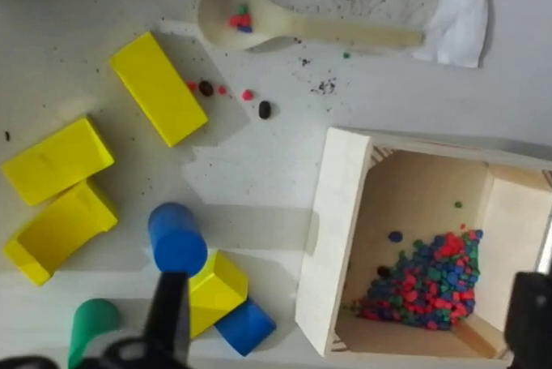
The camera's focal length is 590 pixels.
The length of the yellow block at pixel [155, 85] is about 60 mm.
